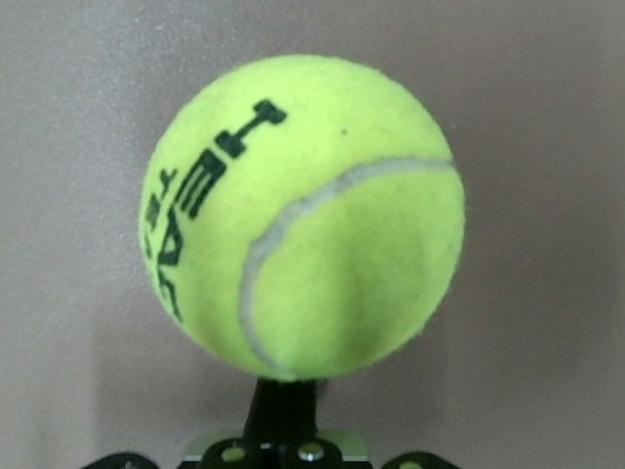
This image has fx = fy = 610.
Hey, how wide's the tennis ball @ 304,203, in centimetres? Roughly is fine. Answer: About 6 centimetres across.
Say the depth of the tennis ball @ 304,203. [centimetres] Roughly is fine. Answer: Depth: 10 centimetres.
